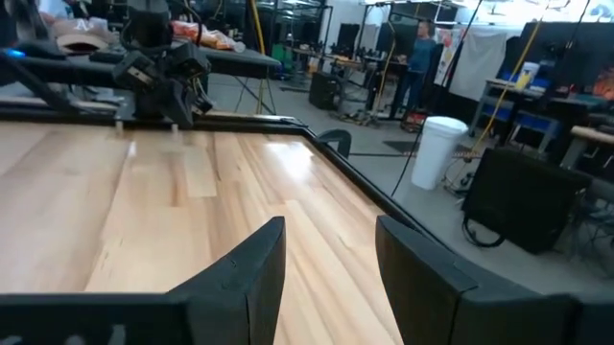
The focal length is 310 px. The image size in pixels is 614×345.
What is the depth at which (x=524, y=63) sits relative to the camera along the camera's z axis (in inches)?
124.33

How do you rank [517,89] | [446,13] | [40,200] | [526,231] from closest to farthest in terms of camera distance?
[40,200], [526,231], [517,89], [446,13]

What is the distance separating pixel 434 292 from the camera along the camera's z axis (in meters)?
0.068

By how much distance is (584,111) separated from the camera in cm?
266.0

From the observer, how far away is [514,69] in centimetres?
328.1

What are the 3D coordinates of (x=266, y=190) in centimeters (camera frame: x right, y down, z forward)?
(-6.2, 2.6, 50.4)

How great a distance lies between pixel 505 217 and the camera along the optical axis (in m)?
2.383

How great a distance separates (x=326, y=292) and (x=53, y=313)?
1.001 ft

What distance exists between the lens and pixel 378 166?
11.258ft

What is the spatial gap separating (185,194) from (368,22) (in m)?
4.613

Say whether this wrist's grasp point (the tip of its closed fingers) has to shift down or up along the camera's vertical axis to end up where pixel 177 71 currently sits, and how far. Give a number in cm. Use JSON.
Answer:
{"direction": "up", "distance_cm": 19.1}

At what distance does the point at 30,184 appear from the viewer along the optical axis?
398 millimetres

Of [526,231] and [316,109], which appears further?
[316,109]

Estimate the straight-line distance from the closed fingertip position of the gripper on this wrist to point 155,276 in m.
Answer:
0.255

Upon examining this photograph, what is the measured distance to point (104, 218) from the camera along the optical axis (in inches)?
14.24

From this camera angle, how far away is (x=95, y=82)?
0.702 m

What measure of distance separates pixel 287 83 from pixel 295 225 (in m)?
5.279

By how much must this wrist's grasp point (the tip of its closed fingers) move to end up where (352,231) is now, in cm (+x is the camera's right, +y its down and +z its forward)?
(5.6, 6.2, 32.7)

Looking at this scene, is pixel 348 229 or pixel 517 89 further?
pixel 517 89

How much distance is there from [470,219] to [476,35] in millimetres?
2497

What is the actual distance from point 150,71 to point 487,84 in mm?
3950

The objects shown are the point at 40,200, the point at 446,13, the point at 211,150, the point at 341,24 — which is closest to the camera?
the point at 40,200

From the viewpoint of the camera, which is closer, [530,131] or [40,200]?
[40,200]

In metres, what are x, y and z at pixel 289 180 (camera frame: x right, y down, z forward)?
(-0.028, 0.011, 0.555)

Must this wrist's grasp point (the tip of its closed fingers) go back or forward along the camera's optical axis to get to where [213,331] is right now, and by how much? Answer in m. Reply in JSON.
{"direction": "back", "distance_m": 0.067}

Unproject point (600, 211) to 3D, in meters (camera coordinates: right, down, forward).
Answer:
(2.436, 0.305, 2.540)

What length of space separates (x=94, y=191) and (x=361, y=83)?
485.8 centimetres
